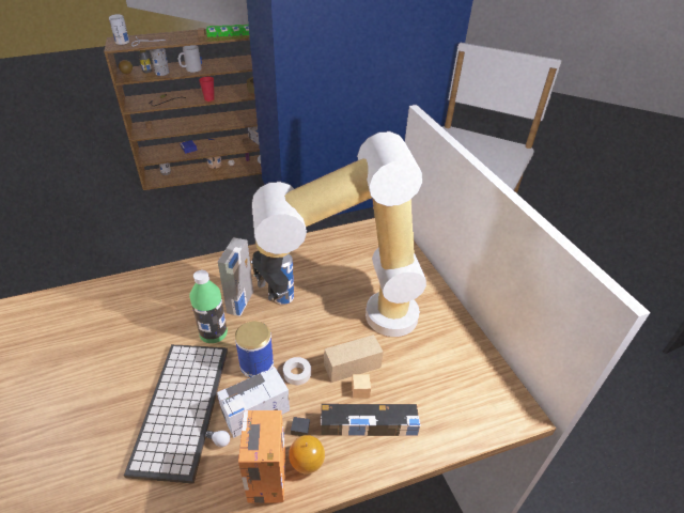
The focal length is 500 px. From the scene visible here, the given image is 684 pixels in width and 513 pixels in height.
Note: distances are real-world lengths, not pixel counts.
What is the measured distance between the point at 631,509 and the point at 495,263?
105.9 centimetres

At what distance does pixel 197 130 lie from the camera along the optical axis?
2659mm

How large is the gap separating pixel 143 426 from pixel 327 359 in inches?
15.34

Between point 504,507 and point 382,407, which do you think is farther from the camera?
point 504,507

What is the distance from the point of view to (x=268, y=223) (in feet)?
2.90

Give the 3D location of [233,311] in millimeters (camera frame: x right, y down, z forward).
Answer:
(-262, 133, 1183)

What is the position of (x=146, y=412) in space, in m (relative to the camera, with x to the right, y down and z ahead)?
(-0.393, 0.313, 0.976)

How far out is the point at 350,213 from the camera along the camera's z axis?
8.767 ft

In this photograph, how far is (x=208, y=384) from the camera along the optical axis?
1.03m

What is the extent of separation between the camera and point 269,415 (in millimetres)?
829

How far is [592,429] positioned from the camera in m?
1.79

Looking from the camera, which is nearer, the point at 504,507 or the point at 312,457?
the point at 312,457

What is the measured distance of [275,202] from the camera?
2.950 ft

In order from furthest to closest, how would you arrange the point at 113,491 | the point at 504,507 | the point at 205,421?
the point at 504,507, the point at 205,421, the point at 113,491

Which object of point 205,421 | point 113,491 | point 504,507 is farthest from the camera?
point 504,507

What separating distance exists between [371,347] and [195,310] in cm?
38.9

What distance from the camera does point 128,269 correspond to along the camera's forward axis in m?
2.29

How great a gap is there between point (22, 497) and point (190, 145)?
7.293 feet

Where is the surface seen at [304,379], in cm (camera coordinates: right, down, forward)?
(-8.1, 26.2, 105.0)

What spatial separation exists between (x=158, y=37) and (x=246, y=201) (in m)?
0.92

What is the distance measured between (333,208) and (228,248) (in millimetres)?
325

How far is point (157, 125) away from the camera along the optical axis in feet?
8.84
